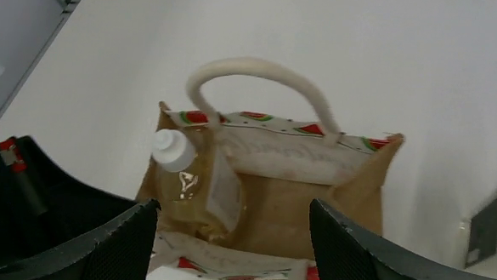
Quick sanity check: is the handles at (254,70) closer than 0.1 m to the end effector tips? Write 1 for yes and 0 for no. 1
